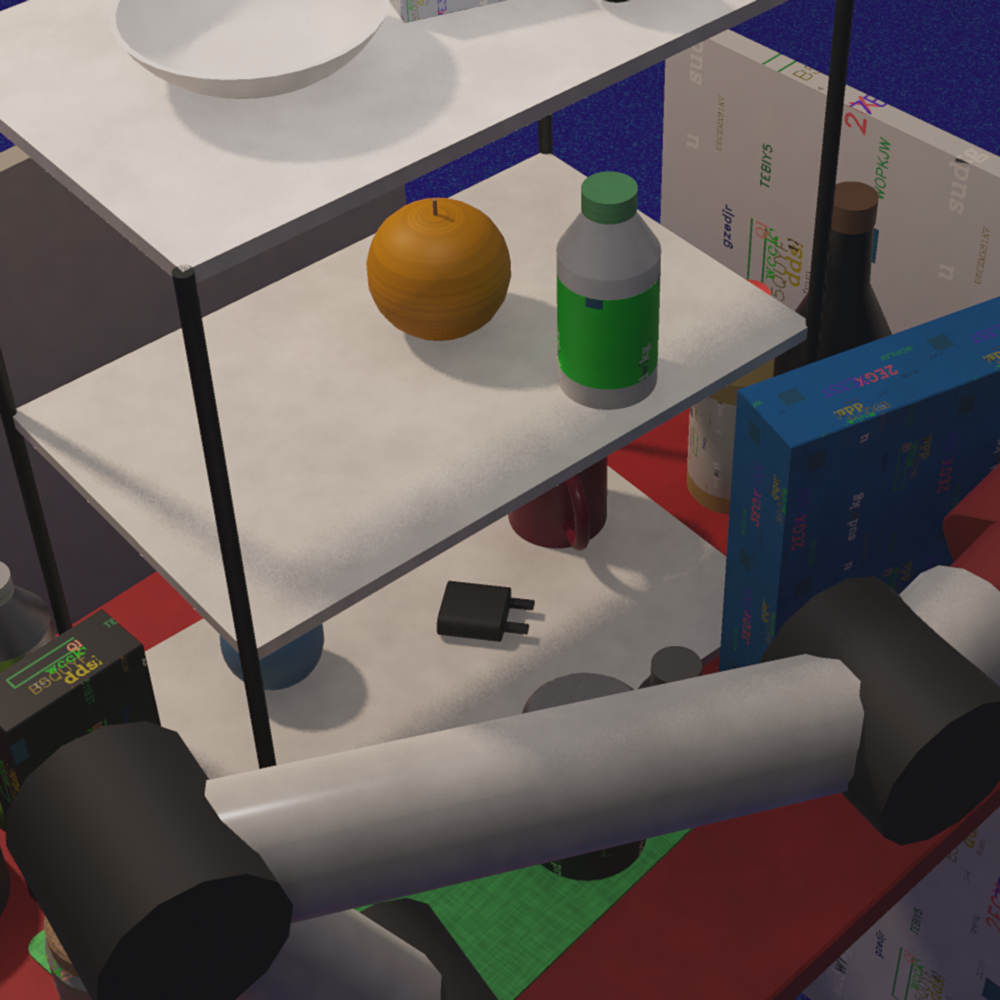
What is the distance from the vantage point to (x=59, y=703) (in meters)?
1.069

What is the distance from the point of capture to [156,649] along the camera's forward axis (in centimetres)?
132.7

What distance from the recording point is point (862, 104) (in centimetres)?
142.3

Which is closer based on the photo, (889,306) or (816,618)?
(816,618)

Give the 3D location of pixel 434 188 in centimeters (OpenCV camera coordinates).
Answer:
(-10.5, -49.9, 321.8)

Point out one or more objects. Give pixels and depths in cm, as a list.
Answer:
- bowl (244, 41): 96.6 cm
- plug (479, 611): 132.0 cm

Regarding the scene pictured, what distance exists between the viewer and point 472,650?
4.325 ft

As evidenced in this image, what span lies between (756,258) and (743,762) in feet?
2.508

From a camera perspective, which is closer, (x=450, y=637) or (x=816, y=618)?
(x=816, y=618)

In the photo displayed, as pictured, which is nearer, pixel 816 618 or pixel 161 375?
pixel 816 618

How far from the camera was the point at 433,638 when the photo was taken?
52.25 inches

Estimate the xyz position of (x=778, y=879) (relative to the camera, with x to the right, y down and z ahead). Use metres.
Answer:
(0.165, 0.225, 1.193)

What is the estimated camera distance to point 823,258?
114.1cm

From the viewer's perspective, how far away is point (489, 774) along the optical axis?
0.851 meters

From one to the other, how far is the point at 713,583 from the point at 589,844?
50.2 cm

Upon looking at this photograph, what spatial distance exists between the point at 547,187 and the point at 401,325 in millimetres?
192

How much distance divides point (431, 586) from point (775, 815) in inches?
11.29

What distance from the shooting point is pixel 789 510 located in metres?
1.066
